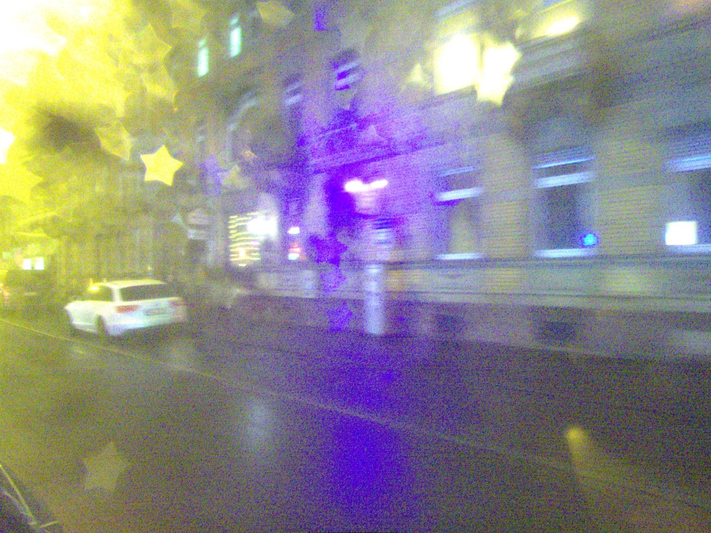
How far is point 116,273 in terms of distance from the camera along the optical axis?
2295cm

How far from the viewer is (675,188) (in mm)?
7142

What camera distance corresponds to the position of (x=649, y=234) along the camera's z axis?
7.23m

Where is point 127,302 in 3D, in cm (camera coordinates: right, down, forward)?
(-526, 81, 1037)

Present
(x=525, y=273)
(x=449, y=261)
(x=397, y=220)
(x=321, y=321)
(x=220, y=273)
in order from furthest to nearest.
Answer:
(x=220, y=273) → (x=321, y=321) → (x=397, y=220) → (x=449, y=261) → (x=525, y=273)

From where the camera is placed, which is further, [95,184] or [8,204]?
[8,204]

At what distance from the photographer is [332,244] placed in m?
12.5

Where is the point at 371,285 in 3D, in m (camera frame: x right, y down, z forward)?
(0.40, 0.48, 11.21)

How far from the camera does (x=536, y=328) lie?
27.1 ft

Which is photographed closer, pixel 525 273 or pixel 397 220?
pixel 525 273

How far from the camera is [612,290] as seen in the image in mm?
7578

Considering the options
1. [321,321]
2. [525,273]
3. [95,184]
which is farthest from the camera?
[95,184]

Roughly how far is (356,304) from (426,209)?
116 inches

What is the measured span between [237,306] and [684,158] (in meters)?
12.6

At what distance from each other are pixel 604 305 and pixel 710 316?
1.46 metres

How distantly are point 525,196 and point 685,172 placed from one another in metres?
2.53

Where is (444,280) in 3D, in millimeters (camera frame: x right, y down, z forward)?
(1984, 317, 9810)

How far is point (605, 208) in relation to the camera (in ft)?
25.2

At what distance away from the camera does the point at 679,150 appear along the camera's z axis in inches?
281

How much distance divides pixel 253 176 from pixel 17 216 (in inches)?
1395

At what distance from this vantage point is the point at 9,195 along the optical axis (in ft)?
132

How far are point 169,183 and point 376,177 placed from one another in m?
12.2

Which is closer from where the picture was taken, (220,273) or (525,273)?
(525,273)
